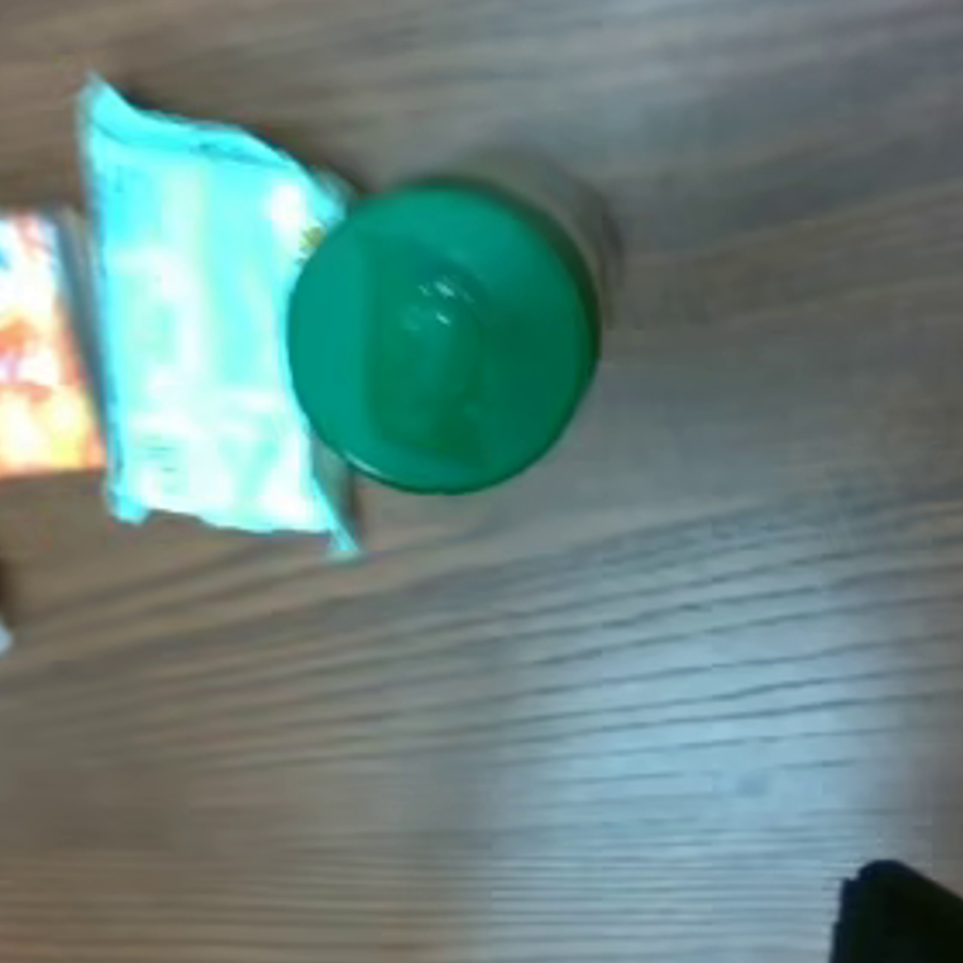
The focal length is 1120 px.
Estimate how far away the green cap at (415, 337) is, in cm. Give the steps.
Real span ≈ 6.5 cm
Opposite edges: (287, 337), (596, 337)
Span in pixels = 596 - 287 = 309 px
Distance = focal length · real span / span in pixels = 1120 · 6.5 / 309 = 23.6 cm
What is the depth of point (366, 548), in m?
0.345
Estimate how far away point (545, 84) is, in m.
0.285
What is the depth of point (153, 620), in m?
0.377
